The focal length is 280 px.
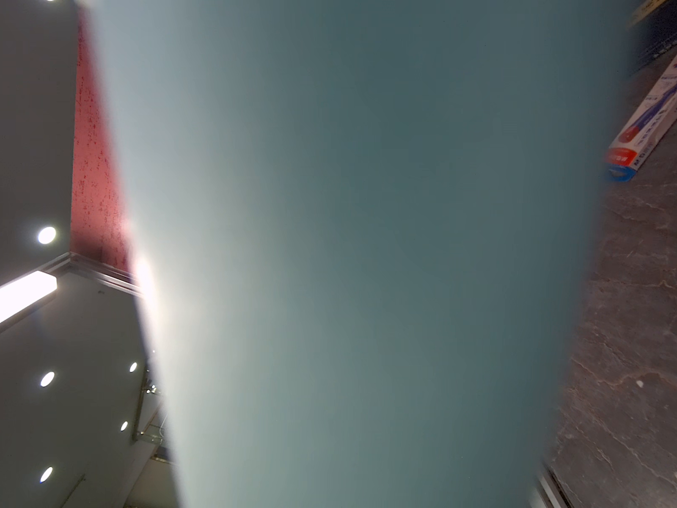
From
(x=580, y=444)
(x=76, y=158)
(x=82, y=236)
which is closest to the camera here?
(x=580, y=444)

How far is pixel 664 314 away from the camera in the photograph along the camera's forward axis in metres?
0.319

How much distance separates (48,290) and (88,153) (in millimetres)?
292

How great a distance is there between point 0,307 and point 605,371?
990 millimetres

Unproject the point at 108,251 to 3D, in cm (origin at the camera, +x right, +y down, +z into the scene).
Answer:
(-59.0, -0.6, 72.4)

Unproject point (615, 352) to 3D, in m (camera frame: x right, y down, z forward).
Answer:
(0.338, 0.111, 0.353)

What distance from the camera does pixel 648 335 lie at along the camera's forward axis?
327 mm

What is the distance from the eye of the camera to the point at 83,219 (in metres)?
0.690

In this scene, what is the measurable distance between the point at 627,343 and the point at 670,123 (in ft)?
0.902

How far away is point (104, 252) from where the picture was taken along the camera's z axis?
72.6cm

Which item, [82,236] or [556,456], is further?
[82,236]

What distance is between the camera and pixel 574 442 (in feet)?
1.184

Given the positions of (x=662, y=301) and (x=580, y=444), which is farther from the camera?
(x=580, y=444)

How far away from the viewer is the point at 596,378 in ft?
1.187

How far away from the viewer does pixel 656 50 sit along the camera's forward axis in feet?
1.373

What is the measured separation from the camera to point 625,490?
0.304 metres

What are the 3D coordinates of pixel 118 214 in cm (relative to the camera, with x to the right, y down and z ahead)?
(-53.7, -9.0, 68.6)

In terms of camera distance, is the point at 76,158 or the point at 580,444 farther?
the point at 76,158

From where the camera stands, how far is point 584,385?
1.221ft

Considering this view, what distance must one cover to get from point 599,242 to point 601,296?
0.077 metres

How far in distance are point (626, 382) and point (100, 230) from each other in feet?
3.325

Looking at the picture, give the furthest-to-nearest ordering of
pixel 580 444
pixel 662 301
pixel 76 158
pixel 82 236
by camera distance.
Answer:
pixel 82 236
pixel 76 158
pixel 580 444
pixel 662 301

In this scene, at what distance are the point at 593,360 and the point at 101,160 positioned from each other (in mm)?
963
